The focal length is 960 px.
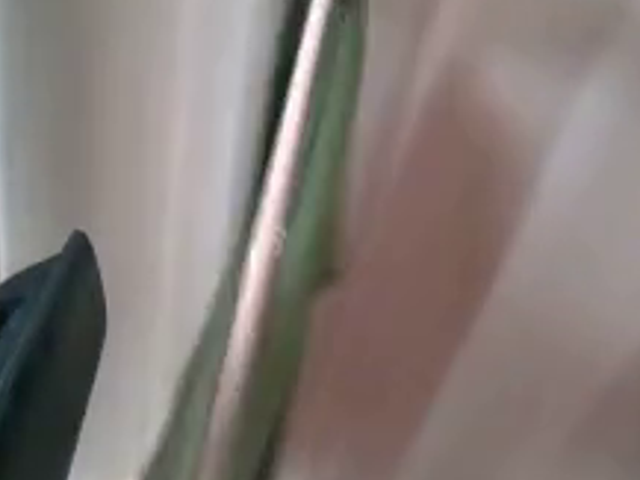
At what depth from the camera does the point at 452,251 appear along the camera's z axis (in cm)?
56.8

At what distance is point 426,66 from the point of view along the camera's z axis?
479 mm

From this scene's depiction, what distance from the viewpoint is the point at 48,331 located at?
13.5cm

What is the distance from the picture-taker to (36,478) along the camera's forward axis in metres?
0.124

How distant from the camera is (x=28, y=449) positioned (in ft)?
0.403
